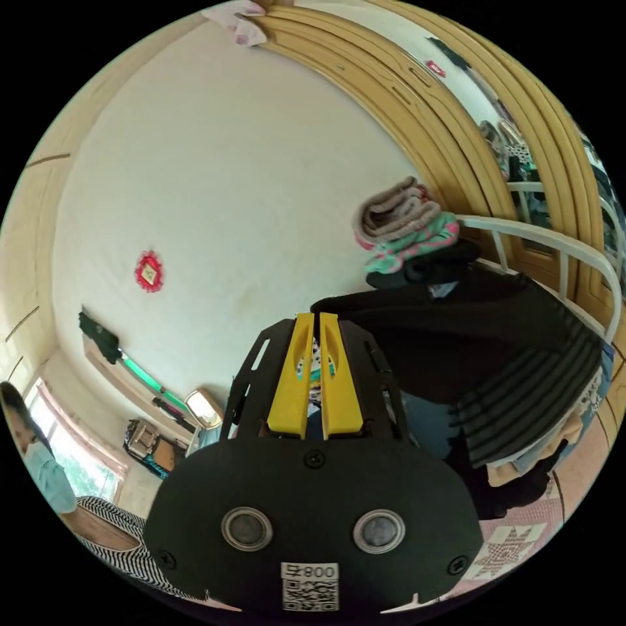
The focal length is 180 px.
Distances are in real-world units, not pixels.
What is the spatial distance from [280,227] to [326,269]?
31.8 centimetres

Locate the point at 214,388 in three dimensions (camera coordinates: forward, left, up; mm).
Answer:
(1341, 860, -589)

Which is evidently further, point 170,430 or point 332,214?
point 170,430

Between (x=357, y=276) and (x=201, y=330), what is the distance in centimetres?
104.6

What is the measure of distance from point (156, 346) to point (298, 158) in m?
1.664

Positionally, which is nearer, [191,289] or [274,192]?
[274,192]

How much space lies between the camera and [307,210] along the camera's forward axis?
80.1cm

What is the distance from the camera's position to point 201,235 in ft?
2.701

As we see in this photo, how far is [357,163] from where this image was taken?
70.4cm

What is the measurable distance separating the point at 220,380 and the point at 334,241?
1292 millimetres

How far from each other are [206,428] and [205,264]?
1.564 m

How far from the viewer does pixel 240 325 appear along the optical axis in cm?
106.2

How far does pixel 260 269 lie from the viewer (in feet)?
3.019

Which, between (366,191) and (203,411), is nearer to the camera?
(366,191)

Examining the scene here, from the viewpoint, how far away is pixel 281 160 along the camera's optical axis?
2.250 ft

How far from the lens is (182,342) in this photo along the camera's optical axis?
1.128 m

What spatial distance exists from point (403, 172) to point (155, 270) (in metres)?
1.583

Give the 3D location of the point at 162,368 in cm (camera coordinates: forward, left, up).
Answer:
(127.4, 139.8, -45.0)

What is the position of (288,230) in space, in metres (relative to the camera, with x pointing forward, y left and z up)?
(0.840, 0.136, 0.436)

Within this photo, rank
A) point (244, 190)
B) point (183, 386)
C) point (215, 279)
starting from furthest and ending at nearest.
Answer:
point (183, 386) > point (215, 279) > point (244, 190)

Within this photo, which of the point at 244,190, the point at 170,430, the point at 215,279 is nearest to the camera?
the point at 244,190

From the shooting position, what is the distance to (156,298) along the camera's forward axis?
0.974 metres

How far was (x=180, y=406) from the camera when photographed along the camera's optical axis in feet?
5.043
